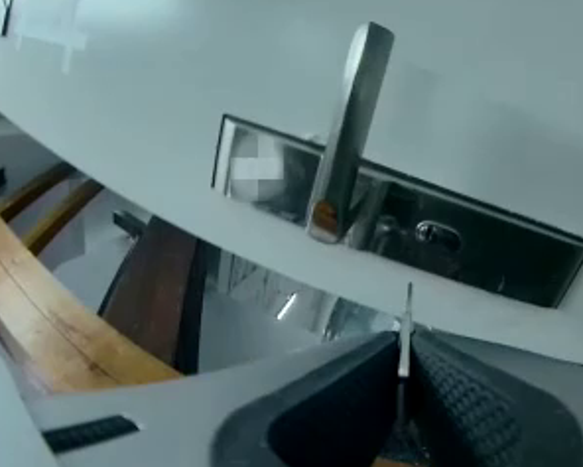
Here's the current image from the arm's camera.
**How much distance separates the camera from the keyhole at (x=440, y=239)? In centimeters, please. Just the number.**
21.5

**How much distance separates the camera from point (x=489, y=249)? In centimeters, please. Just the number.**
20.0

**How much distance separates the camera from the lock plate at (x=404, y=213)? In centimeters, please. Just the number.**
22.0

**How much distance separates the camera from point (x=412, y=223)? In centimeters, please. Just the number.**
22.0

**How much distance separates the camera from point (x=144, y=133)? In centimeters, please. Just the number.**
31.9

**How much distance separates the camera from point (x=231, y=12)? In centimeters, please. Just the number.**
22.7

